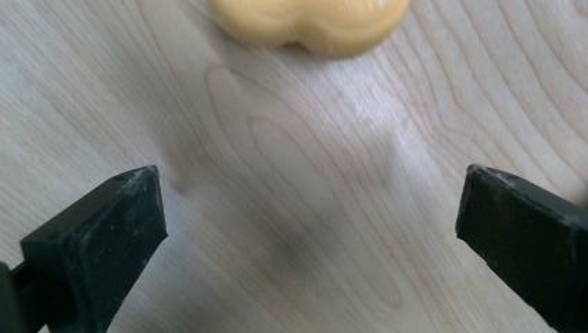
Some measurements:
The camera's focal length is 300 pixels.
Query: What is the depth value of the spot at pixel (477, 95)? I need it in millimetres.
Result: roughly 112 mm
Query: Let me know how far beyond the spot at pixel (193, 175) the spot at pixel (388, 301) sits along the viewing direction. I need it in millimetres.
Result: roughly 24 mm
Query: How far does the camera sit from the spot at pixel (176, 72)? I need it in millimetres.
Result: roughly 97 mm
Query: Any idea how far the spot at pixel (477, 95) is from the spot at pixel (388, 301)? I need it in millimetres.
Result: roughly 91 mm
Query: I want to know how far the spot at pixel (168, 114) is from the camera. I need it in millimetres.
Result: roughly 100 mm
Query: In this image, is the spot at pixel (364, 315) over 80 mm away from the camera?
Result: yes
Query: i need the depth for the spot at pixel (93, 182)
I need it in millimetres.
Result: roughly 103 mm
